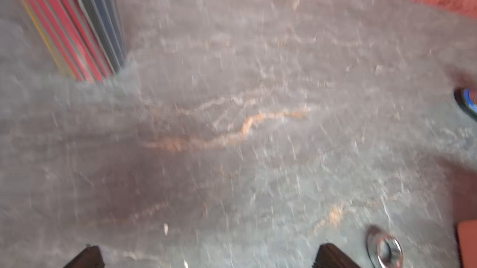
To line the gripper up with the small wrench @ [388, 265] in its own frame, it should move 16.1 cm right and 10.7 cm down.
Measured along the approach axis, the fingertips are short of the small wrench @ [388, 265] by 6.5 cm.
